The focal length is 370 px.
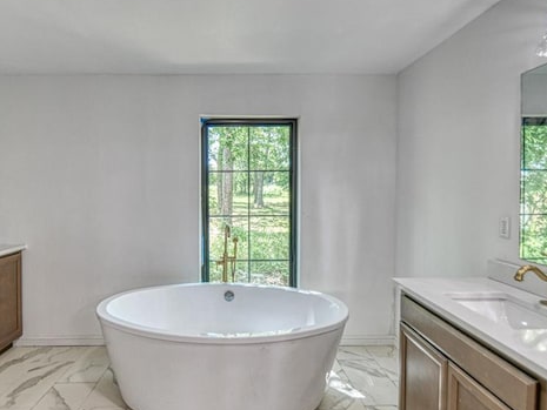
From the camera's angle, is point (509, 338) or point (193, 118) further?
point (193, 118)

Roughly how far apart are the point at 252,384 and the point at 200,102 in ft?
7.45

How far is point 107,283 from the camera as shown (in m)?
3.18

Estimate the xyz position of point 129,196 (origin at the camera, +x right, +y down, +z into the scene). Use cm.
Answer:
(-127, -7, 318)

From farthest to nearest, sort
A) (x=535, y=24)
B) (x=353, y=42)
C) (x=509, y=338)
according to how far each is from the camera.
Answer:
(x=353, y=42) → (x=535, y=24) → (x=509, y=338)

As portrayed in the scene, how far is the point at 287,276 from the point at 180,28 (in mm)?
2309

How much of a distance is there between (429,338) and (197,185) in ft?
7.09

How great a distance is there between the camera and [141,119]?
3.17 m

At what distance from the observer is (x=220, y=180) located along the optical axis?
3430 millimetres

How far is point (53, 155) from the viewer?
10.1 ft

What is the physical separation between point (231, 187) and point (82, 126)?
1422mm

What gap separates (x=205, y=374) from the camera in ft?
6.71

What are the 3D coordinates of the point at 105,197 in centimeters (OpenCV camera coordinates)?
(-149, -6, 316)

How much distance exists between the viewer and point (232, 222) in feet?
11.4

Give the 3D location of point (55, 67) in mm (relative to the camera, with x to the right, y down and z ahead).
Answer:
(-1797, -1136, 2877)

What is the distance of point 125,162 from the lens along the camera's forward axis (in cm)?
316

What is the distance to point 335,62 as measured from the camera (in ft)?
9.94

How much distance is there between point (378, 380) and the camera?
112 inches

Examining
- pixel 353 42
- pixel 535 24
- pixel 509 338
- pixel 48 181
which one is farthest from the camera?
pixel 48 181

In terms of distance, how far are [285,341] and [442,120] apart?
1820mm

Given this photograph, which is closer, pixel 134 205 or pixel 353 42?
pixel 353 42

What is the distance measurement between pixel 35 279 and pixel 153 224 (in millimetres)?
1142

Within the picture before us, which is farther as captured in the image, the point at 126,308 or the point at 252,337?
the point at 126,308
